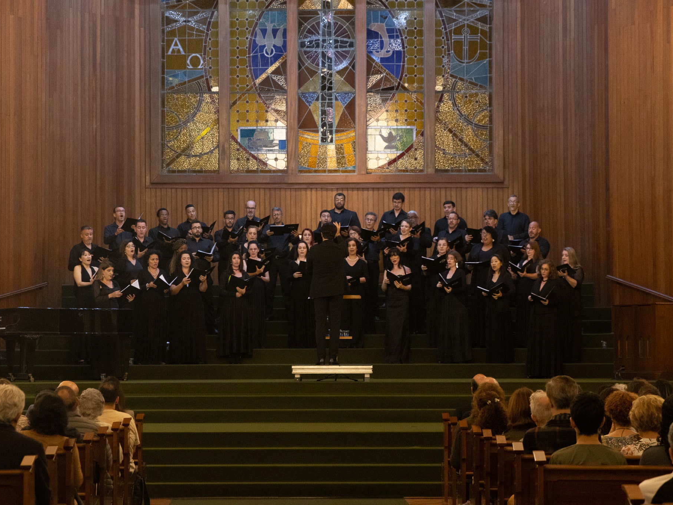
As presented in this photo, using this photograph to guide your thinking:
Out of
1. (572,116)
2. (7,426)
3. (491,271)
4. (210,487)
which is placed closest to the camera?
(7,426)

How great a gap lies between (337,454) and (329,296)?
1867 millimetres

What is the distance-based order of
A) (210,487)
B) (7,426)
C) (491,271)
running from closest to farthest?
1. (7,426)
2. (210,487)
3. (491,271)

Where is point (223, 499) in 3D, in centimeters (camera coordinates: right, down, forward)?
(-87, 189, 735)

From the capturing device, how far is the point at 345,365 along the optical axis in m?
9.07

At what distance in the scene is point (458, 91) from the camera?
14.0 m

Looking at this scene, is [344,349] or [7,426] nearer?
[7,426]

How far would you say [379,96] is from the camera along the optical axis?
14060 millimetres

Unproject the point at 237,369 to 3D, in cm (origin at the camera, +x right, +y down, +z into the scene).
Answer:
(-100, 117, 963)

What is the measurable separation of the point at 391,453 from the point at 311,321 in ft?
8.94

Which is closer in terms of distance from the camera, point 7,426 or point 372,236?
point 7,426

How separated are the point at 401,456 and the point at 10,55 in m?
6.70

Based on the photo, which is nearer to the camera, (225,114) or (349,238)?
(349,238)

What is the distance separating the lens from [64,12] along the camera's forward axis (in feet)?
41.2

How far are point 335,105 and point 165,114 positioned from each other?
2487 mm

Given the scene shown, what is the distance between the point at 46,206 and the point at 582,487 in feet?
30.5

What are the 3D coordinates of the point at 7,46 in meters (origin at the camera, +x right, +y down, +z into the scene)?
(-3.78, -2.37, 10.98)

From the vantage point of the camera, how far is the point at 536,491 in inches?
157

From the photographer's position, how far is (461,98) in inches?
550

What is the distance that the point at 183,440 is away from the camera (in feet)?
25.8

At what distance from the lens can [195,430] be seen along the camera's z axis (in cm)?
800

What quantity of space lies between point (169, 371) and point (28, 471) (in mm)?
5917

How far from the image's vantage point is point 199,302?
9.84 meters
